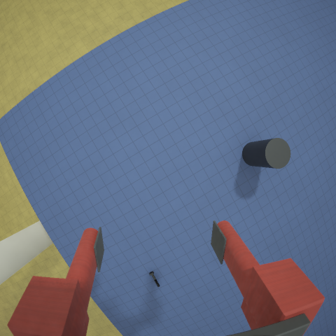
Which horizontal and vertical shift centers the end effector on the cylinder?
(a) left 13.8 centimeters; down 3.1 centimeters
(b) left 13.8 centimeters; up 3.1 centimeters
(c) right 13.8 centimeters; down 3.1 centimeters
(d) right 13.8 centimeters; up 3.1 centimeters
(d) right 13.8 centimeters; up 3.1 centimeters
Along the gripper's forward direction, how far do the fingertips have left to the cylinder?
(a) 11.1 centimeters
(b) 23.1 centimeters
(c) 48.2 centimeters
(d) 100.3 centimeters
(a) 11.1 centimeters
Estimate how far from the lens the bolt is.
(a) 55.7 centimeters
(b) 91.7 centimeters
(c) 151.0 centimeters
(d) 33.8 centimeters
(d) 33.8 centimeters
How much should the hand move up or down, in its own frame, to line up with the bolt?
(a) down 17.9 centimeters
(b) up 17.9 centimeters
(a) down 17.9 centimeters
